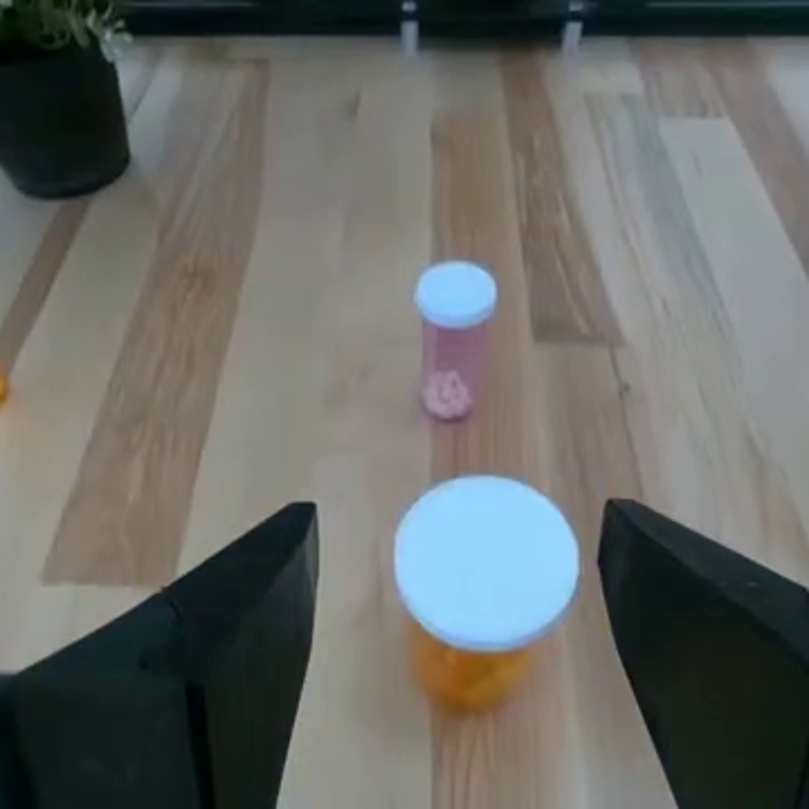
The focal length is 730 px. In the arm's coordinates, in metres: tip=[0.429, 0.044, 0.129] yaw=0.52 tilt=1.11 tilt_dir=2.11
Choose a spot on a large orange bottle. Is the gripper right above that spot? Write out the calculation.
Large orange bottle: pixel (486, 589)
Where the gripper would land: (442, 793)
Offset right in the picture ≈ 0.010 m
Offset up in the picture ≈ 0.025 m
Picture right, in the arm's axes = (cos(yaw), sin(yaw)) = (cos(0.52), sin(0.52)) = (0.868, 0.497)
Picture up, in the arm's axes = (-sin(yaw), cos(yaw)) = (-0.497, 0.868)
Move = offset right × picture right + offset up × picture up = 0.010 × (0.868, 0.497) + 0.025 × (-0.497, 0.868) = (-0.004, 0.027) m
Target = tip + move = (0.429, 0.044) + (-0.004, 0.027) = (0.425, 0.071) m
Length of the move = √((-0.004)² + 0.027²) = 0.027 m
Lined up (within 0.02 m)? 0.027 ≥ 0.02, so no
